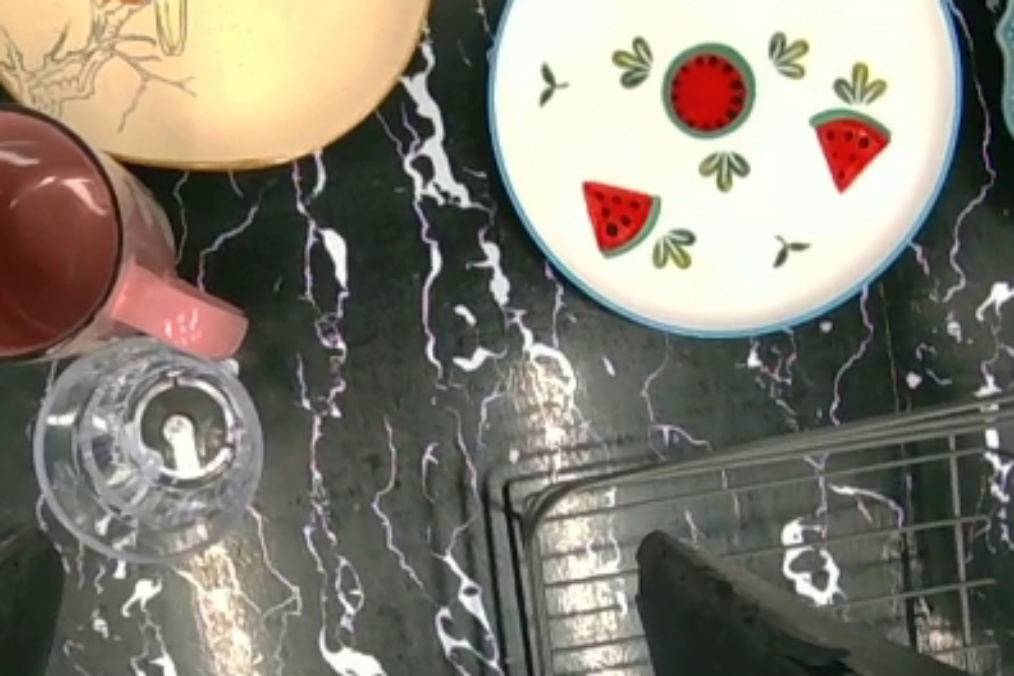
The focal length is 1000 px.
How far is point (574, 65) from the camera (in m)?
0.436
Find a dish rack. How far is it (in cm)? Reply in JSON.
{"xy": [994, 528], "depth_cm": 46.7}
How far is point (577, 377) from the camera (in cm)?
45.6
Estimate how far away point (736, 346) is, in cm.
45.7
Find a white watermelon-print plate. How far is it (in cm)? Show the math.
Position in the image: (728, 55)
Edges: (490, 93), (958, 93)
Size in the image = 958 - 490 = 468 px
Physical size ≈ 20.3 cm
Depth = focal length · physical size / size in the image = 1000 · 20.3 / 468 = 43.4 cm
